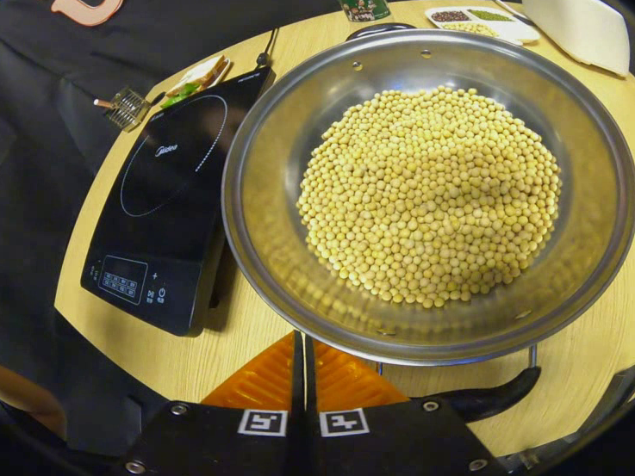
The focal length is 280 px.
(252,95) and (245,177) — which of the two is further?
(252,95)

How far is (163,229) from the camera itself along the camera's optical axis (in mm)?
219

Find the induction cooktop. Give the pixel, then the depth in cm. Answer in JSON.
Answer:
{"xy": [171, 194], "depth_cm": 23.5}

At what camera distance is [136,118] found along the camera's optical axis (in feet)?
1.582

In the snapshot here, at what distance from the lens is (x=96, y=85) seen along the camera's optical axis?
521 millimetres

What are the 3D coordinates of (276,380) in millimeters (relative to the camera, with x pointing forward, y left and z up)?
(93, 15, -63)

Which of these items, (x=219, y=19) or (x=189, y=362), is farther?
(x=219, y=19)

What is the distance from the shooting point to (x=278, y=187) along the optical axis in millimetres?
205

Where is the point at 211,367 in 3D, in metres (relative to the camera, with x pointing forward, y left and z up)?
(0.200, 0.088, -0.128)

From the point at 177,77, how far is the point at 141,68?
6.32 inches

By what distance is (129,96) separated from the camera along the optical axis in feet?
1.484

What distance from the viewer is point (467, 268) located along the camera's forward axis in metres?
0.148

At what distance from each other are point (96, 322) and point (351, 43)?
0.489 m

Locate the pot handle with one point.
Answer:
(488, 398)

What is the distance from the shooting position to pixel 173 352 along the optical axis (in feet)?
0.719

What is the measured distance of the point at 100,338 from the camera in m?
0.270

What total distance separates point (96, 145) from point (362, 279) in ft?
3.710

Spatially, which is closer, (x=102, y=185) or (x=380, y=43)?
(x=380, y=43)

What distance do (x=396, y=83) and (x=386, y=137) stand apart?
65 millimetres
